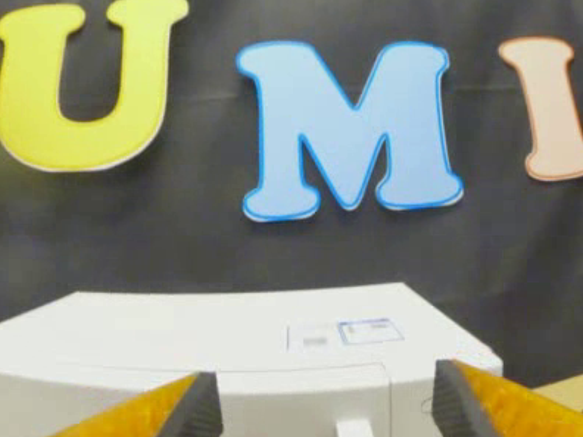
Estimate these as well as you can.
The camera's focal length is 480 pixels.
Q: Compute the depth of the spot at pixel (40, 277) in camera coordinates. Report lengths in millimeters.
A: 664
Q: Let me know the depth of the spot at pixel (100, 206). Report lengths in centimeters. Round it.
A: 68
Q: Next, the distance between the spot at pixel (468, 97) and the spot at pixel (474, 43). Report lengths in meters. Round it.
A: 0.13
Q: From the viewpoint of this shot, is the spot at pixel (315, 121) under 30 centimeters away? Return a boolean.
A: false
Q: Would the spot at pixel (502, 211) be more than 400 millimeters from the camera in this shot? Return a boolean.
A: true
